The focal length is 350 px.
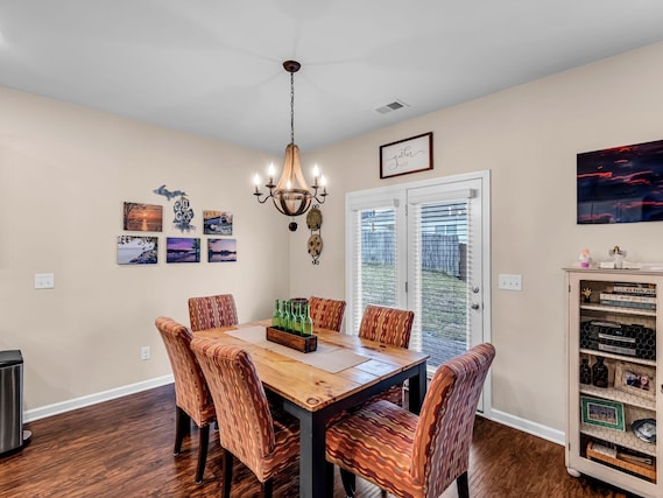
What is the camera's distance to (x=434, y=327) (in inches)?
132

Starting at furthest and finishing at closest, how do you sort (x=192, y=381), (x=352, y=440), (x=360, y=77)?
(x=360, y=77)
(x=192, y=381)
(x=352, y=440)

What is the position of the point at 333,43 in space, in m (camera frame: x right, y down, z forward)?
(0.01, -1.31, 2.23)

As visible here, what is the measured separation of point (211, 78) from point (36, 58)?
1138mm

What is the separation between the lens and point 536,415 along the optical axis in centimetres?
269

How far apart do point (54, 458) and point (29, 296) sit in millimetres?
1318

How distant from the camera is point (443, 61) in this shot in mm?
2434

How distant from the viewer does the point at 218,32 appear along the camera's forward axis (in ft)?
6.94

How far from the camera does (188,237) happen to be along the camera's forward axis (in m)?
3.87

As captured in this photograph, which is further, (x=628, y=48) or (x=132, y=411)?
(x=132, y=411)

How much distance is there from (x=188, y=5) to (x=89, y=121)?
1995 millimetres

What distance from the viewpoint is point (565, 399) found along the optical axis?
226 cm

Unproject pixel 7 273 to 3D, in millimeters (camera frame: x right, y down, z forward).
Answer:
(-2625, 198, 2833)

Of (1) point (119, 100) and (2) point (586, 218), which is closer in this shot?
(2) point (586, 218)

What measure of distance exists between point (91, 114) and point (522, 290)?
4093 millimetres

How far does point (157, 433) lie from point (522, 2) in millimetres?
3770

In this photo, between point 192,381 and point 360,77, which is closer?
point 192,381

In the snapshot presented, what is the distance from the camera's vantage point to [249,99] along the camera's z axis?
305 cm

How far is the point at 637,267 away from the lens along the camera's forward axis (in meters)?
2.13

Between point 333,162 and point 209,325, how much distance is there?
7.75 feet

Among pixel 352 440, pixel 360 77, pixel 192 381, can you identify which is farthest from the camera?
pixel 360 77

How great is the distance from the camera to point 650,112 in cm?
223

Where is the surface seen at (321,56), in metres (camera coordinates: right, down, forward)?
(-0.07, -1.31, 2.38)
